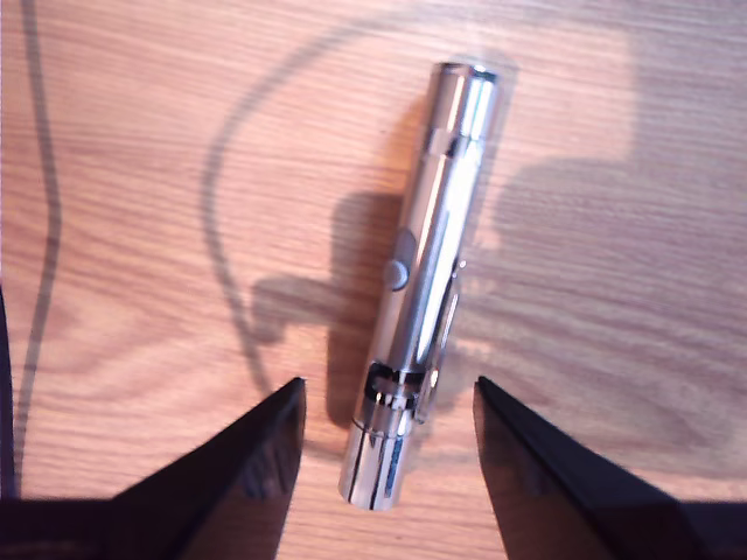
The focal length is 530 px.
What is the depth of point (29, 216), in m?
0.157
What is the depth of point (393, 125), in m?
0.134
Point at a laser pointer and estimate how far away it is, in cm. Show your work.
Location: (417, 285)
Opposite edges: (371, 508), (474, 63)
Span in pixels = sqrt((474 - 371)^2 + (508 - 63)^2) = 457 px
Real span ≈ 11.3 cm
Depth = focal length * real span / span in pixels = 530 * 11.3 / 457 = 13.1 cm
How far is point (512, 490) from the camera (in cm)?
10.3
